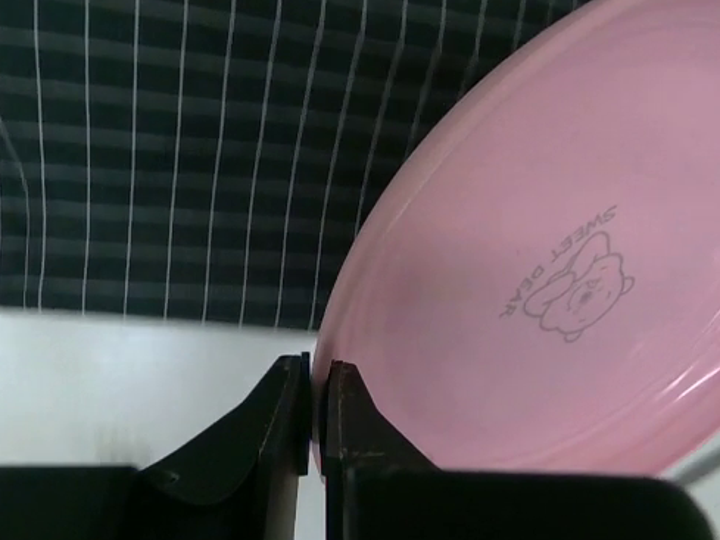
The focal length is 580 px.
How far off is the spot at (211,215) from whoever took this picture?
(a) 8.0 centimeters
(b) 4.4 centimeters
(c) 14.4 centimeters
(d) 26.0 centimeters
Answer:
(d) 26.0 centimeters
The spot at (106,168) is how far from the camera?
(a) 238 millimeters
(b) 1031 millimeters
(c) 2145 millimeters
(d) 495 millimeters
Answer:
(a) 238 millimeters
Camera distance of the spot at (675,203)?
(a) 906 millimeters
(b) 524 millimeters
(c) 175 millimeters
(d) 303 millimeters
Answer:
(c) 175 millimeters
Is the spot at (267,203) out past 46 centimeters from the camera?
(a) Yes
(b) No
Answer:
(b) No
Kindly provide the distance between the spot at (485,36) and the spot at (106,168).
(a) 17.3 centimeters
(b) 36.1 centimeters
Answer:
(a) 17.3 centimeters
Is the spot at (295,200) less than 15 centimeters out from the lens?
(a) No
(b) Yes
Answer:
(a) No
